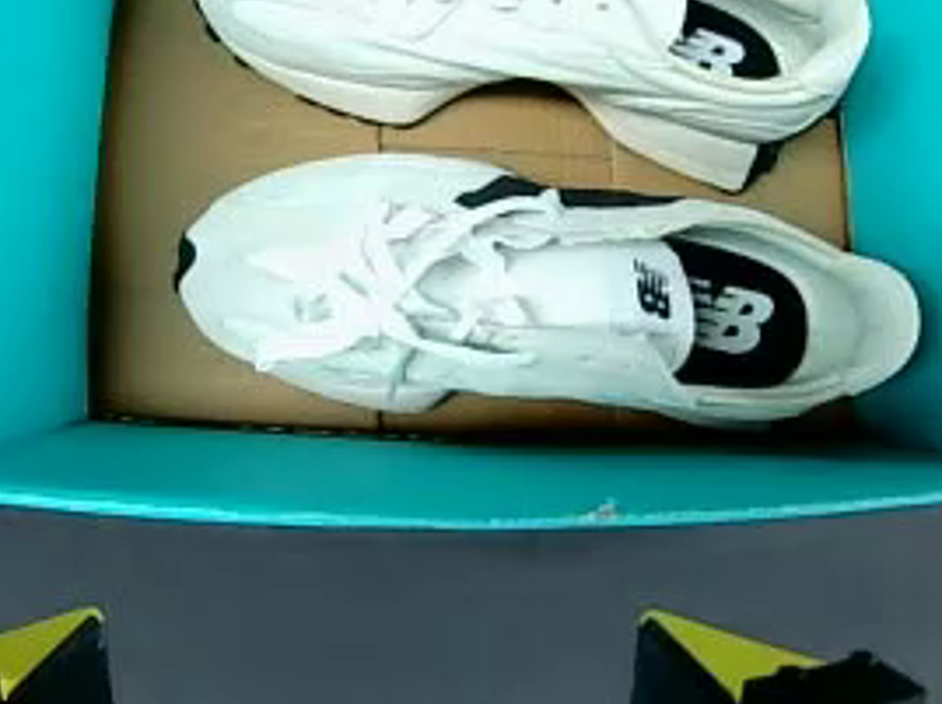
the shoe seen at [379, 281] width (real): 7 centimetres.
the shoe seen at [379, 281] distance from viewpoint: 25 centimetres.
